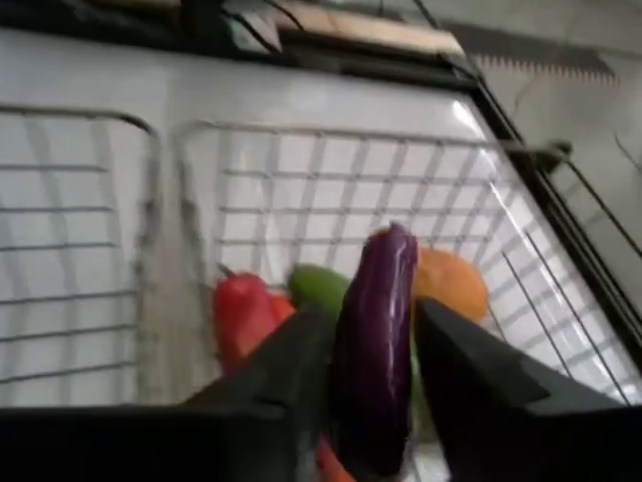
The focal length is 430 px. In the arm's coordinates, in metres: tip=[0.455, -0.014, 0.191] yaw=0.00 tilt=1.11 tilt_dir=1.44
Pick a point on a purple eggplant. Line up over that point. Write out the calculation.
Purple eggplant: pixel (379, 320)
Spot straight below the gripper: (373, 316)
Offset right in the picture ≈ -0.005 m
Offset up in the picture ≈ -0.012 m
Picture right, in the arm's axes = (cos(yaw), sin(yaw)) = (cos(0.00), sin(0.00)) = (1.000, 0.000)
Picture up, in the arm's axes = (-sin(yaw), cos(yaw)) = (0.000, 1.000)
Move = offset right * picture right + offset up * picture up = -0.005 * (1.000, 0.000) + (-0.012) * (0.000, 1.000) = (-0.005, -0.012) m
Target = tip + move = (0.455, -0.014) + (-0.005, -0.012) = (0.450, -0.026) m
Distance to move = sqrt((-0.005)^2 + (-0.012)^2) = 0.013 m
Lined up to begin with (within 0.02 m)? 0.013 < 0.02, so yes
